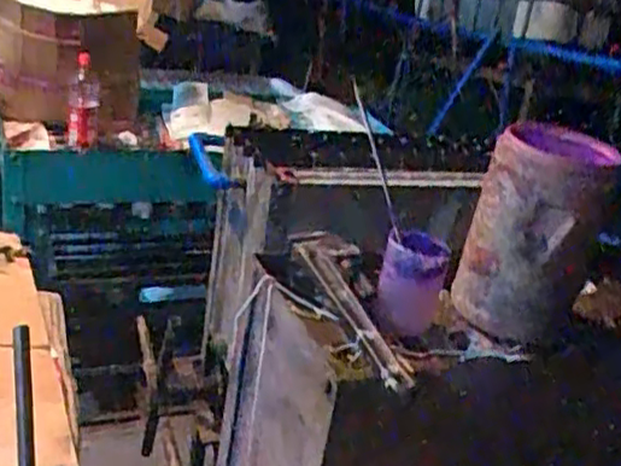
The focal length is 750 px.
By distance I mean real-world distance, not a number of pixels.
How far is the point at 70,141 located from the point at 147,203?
301 mm

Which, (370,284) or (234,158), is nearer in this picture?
(370,284)

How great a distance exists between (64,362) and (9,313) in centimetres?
9.9

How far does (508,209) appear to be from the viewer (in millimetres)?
760

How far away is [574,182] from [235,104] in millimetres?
1460

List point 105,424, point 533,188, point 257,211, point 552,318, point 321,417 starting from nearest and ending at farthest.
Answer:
point 321,417 < point 533,188 < point 552,318 < point 257,211 < point 105,424

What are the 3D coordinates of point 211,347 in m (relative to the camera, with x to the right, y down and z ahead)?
(-0.192, 0.221, 1.458)

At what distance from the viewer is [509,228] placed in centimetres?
76.4

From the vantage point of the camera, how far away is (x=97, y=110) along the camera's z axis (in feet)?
5.917

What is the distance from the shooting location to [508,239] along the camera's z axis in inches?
30.23

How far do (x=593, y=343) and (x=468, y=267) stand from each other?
181 millimetres

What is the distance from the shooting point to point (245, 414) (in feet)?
2.840

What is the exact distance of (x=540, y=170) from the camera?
0.749 metres

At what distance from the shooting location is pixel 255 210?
54.35 inches

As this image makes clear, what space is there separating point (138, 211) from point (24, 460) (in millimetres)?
1064

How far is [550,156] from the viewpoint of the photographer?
75.2 cm

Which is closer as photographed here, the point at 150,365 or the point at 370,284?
the point at 370,284

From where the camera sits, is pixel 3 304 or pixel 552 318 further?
pixel 3 304

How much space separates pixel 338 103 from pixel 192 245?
88.9 cm

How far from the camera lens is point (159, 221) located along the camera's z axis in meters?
1.869

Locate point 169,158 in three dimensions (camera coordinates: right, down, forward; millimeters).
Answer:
(-309, -163, 1649)

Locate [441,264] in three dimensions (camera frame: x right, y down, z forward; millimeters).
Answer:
(137, 33, 777)

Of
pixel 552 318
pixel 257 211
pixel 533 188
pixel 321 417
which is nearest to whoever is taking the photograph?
pixel 321 417
